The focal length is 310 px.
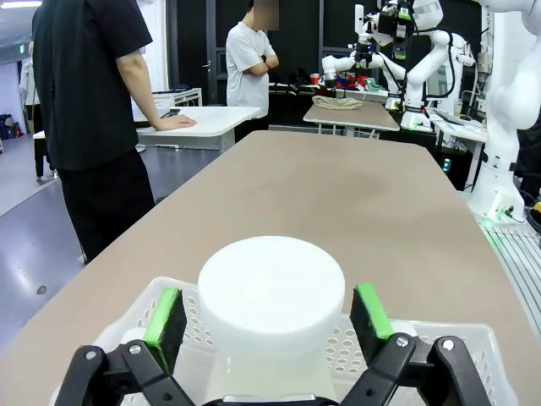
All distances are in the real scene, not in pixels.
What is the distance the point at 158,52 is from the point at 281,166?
18.101 feet

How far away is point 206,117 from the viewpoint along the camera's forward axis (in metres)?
1.33

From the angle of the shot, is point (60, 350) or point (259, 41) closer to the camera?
point (60, 350)

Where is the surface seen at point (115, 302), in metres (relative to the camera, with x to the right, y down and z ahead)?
(-0.181, 0.110, 0.316)

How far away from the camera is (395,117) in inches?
81.57

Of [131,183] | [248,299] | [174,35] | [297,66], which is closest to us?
[248,299]

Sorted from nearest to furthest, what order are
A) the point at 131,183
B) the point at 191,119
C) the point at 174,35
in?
the point at 131,183
the point at 191,119
the point at 174,35

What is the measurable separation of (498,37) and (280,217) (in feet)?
15.65

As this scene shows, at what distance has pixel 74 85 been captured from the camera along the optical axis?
78.3cm

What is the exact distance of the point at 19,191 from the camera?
276.6cm

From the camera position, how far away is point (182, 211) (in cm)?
51.7

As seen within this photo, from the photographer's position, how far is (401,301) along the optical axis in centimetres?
32.5

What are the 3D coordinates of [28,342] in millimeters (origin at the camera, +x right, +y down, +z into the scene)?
(-268, 149, 238)

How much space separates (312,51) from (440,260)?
469.2 cm

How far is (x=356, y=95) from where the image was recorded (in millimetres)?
3548

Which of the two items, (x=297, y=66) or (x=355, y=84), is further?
(x=297, y=66)

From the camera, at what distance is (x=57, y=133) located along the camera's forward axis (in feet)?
2.82

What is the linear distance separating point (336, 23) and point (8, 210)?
4991 mm

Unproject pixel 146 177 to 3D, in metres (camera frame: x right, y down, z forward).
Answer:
(-0.498, -0.126, 1.165)

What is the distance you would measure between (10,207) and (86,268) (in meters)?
3.21

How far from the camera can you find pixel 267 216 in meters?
0.50

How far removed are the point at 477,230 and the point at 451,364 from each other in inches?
19.38

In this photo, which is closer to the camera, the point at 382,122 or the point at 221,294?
the point at 221,294
